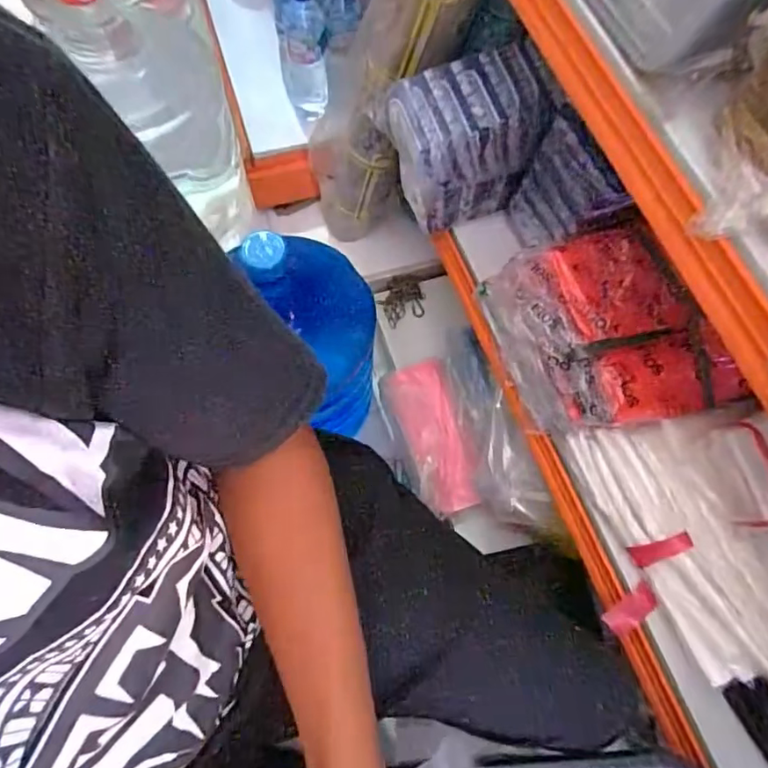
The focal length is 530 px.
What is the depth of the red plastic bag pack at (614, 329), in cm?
61.7
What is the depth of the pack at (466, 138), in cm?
68.6
